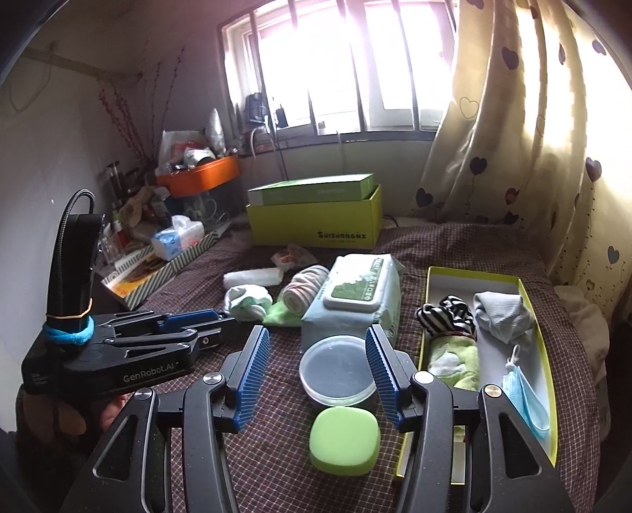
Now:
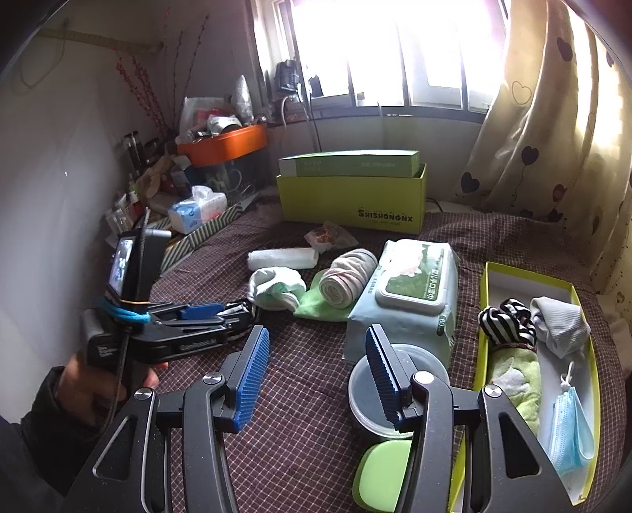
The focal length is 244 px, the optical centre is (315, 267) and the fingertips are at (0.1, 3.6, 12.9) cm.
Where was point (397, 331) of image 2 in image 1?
[340, 326]
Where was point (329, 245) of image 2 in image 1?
[292, 264]
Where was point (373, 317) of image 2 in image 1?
[321, 317]
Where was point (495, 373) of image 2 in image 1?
[432, 358]
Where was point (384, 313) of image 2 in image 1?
[329, 314]
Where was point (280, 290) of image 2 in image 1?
[250, 303]
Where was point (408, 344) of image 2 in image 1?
[349, 336]
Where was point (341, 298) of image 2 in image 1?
[300, 306]
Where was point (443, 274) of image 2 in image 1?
[380, 279]
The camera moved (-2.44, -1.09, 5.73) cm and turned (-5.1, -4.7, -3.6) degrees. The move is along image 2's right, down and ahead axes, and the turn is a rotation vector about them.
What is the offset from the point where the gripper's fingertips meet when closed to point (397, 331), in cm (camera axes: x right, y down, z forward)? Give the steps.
In image 1: (340, 326)
Lens distortion: too large to triangulate
Depth by eye ≈ 18.4 cm
Right of the camera ≈ 6.6 cm
Down from the camera ≈ 5.1 cm
From the fingertips = (right, down, depth) - fingertips = (6.6, 5.1, 18.4) - (0.1, 3.6, 12.9) = (6.5, 1.5, 5.5) cm
Between the fingers? no
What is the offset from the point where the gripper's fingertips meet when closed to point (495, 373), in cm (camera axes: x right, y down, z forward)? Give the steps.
In image 1: (432, 358)
Lens distortion: too large to triangulate
Depth by eye ≈ 15.1 cm
Right of the camera ≈ 15.3 cm
Down from the camera ≈ 9.0 cm
From the fingertips = (right, down, depth) - fingertips = (15.3, 9.0, 15.1) - (0.1, 3.6, 12.9) = (15.2, 5.4, 2.2) cm
Between the fingers? no
